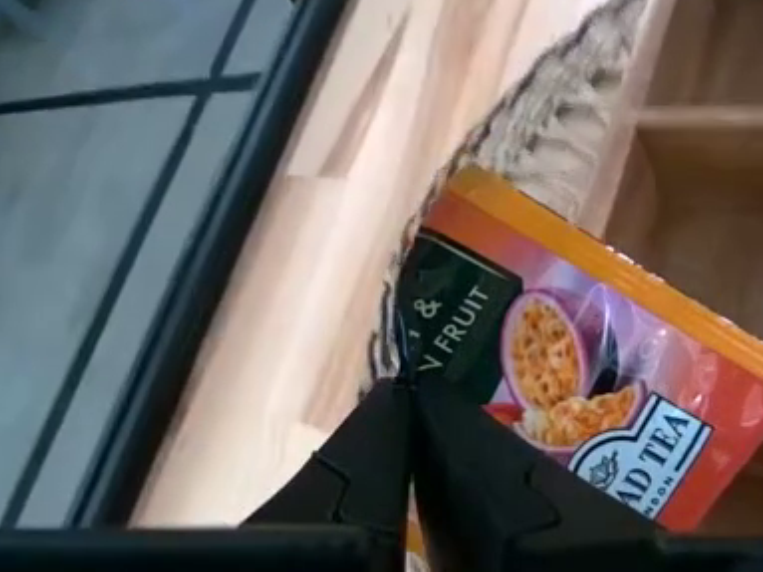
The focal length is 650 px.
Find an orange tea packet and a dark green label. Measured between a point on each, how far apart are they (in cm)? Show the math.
Orange tea packet: at (618, 375), depth ≈ 10.7 cm
Dark green label: at (459, 289), depth ≈ 10.6 cm
Difference in the image plane ≈ 3.0 cm
Depth difference = 10.7 - 10.6 = 0.1 cm
Straight-line distance = sqrt(difference in the image plane^2 + depth difference^2) = sqrt(3.0^2 + 0.1^2) = 3.0 cm
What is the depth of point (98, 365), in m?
1.728
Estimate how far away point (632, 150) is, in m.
0.178
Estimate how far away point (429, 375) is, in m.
0.105
